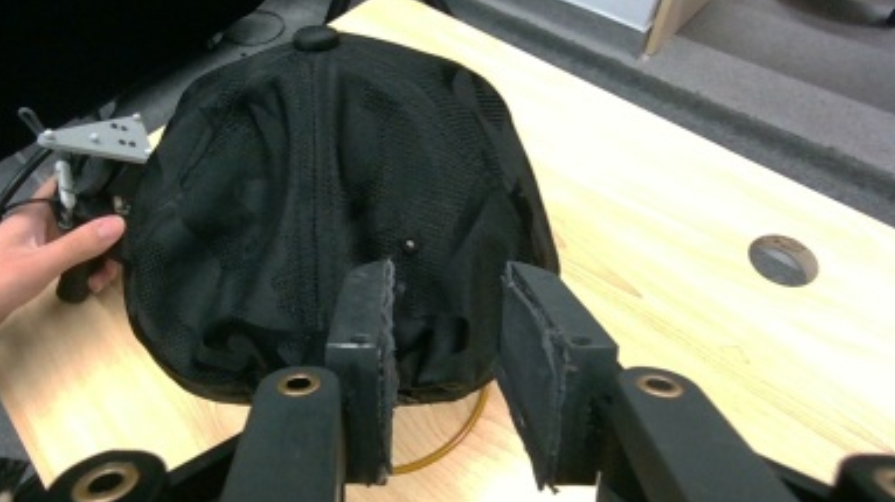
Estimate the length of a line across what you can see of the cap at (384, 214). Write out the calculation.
Real span ≈ 15.5 cm
Endpoints: (132, 211), (543, 217)
Span in the image = √((543 − 132)² + (217 − 211)²) = 411 px
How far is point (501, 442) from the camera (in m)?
0.35
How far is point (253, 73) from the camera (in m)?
0.17
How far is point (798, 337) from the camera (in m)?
0.37
